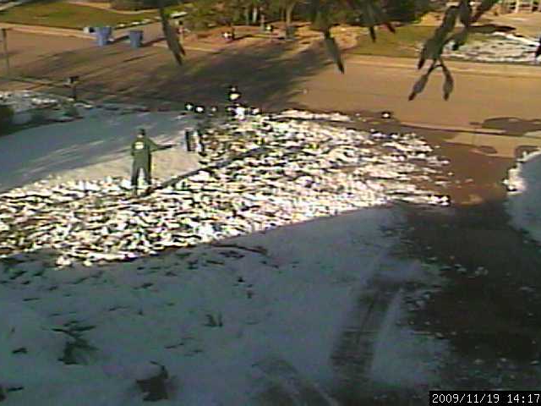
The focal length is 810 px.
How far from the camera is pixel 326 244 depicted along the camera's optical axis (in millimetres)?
10239

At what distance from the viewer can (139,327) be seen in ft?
27.0

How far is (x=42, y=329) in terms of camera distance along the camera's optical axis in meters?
7.94

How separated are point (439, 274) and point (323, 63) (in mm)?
12545

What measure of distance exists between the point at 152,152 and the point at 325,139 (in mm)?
3125

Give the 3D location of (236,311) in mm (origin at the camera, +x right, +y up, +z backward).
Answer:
(-363, -1153, -8568)

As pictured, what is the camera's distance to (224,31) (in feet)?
81.6

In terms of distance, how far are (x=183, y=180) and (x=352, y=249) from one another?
364cm

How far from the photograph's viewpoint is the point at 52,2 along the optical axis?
110 ft

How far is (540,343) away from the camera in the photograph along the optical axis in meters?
7.90

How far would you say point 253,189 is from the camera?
12.2m

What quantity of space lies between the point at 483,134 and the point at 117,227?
7.15m

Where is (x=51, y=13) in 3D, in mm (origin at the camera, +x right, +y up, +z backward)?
(-8353, 7194, -30698)

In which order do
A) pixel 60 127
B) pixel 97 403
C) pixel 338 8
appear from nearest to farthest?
pixel 338 8 < pixel 97 403 < pixel 60 127

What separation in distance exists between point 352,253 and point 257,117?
6.60 m

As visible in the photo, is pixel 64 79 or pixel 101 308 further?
pixel 64 79

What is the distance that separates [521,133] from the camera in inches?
582

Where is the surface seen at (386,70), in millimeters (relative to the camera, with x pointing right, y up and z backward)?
(2901, 3302, -20175)

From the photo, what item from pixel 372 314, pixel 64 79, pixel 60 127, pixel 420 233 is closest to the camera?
pixel 372 314

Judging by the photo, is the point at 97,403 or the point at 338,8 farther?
the point at 97,403

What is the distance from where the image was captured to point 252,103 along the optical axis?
17123 mm

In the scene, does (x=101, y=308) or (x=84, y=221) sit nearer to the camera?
(x=101, y=308)

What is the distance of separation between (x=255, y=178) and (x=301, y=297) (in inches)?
161
